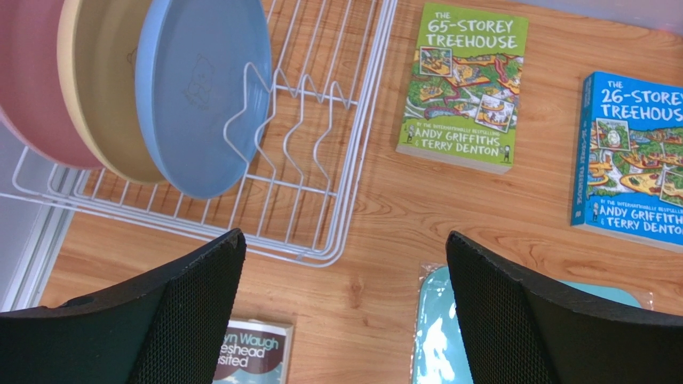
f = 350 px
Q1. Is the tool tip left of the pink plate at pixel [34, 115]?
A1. No.

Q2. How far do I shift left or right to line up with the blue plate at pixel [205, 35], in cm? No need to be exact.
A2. Left 11cm.

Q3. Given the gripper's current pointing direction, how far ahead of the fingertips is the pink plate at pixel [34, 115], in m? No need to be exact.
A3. 0.13m.

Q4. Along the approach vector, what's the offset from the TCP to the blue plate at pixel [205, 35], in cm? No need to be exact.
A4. 18cm.

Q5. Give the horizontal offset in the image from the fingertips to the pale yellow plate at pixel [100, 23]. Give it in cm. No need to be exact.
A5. Left 17cm.

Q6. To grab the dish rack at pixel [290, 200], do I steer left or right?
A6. Left.

